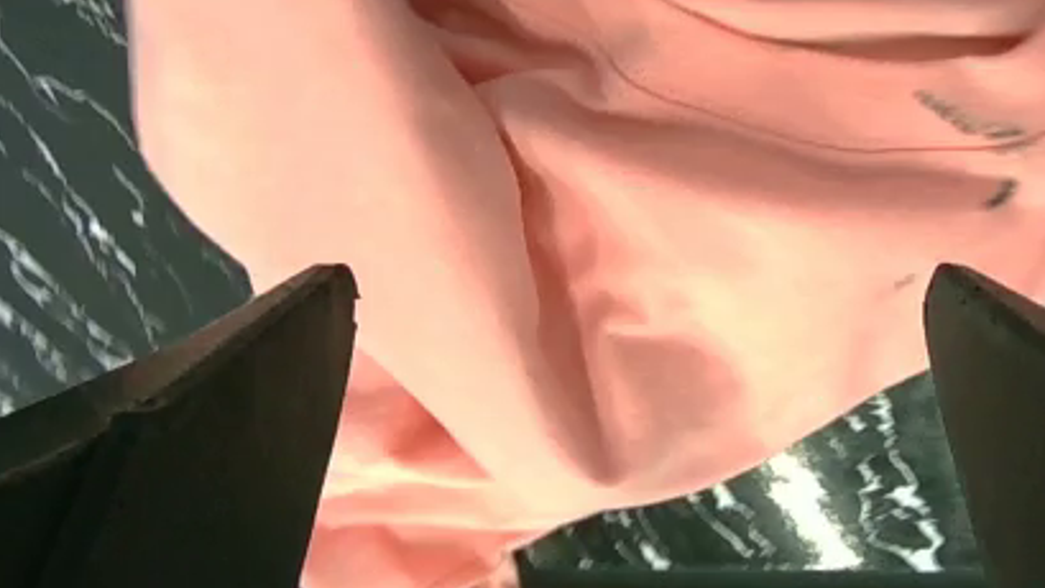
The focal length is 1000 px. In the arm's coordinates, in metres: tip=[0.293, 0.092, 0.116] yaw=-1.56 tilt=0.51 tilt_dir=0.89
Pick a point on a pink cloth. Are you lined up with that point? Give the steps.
Pink cloth: pixel (642, 221)
Where the gripper would land: (798, 60)
Gap right in the image ≈ -0.026 m
Gap up in the image ≈ -0.034 m
Image right, in the arm's axes = (cos(yaw), sin(yaw)) = (cos(-1.56), sin(-1.56)) = (0.011, -1.000)
Image up, in the arm's axes = (-sin(yaw), cos(yaw)) = (1.000, 0.011)
Move = gap right × image right + gap up × image up = -0.026 × (0.011, -1.000) + (-0.034) × (1.000, 0.011) = (-0.034, 0.026) m
Target = tip + move = (0.293, 0.092) + (-0.034, 0.026) = (0.259, 0.118) m
Distance to move = √((-0.034)² + 0.026²) = 0.043 m
Lined up (within 0.02 m)? 0.043 ≥ 0.02, so no
